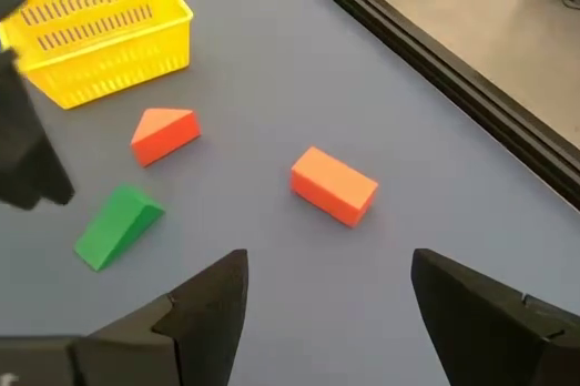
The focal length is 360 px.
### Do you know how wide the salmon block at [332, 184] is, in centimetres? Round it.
Around 4 centimetres, I'd say.

